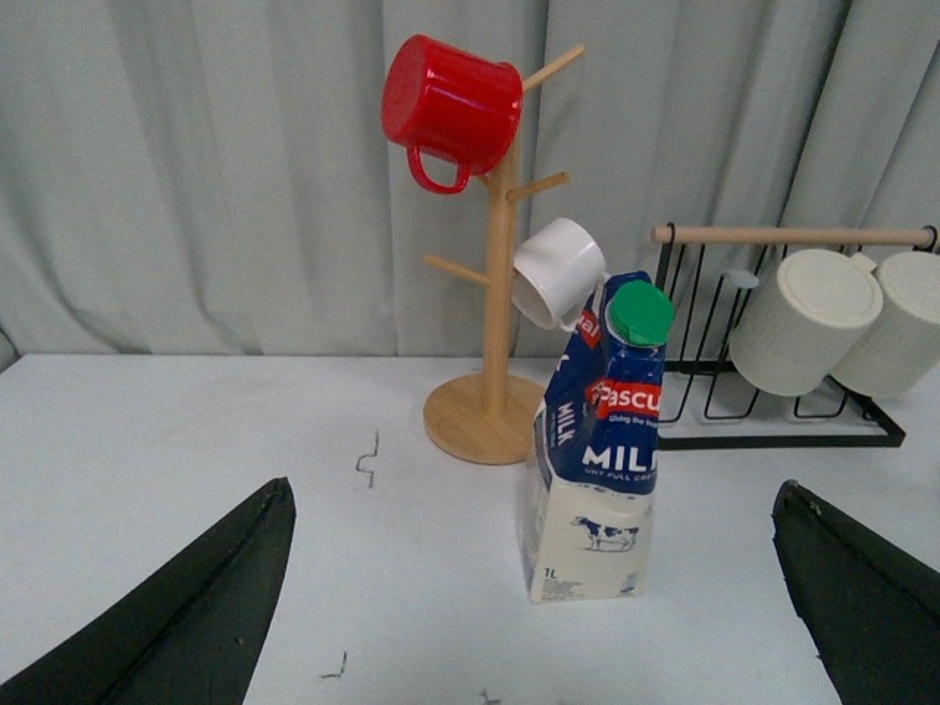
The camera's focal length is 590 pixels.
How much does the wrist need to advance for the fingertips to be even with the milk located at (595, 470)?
Along the tool axis, the milk located at (595, 470) sits beyond the tool tip by 15.6 centimetres.
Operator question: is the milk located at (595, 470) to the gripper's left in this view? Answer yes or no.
no
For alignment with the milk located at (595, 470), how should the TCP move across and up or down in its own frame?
Aligning the claw with the milk located at (595, 470) in the gripper's frame takes 5.6 centimetres right and 13.0 centimetres down.
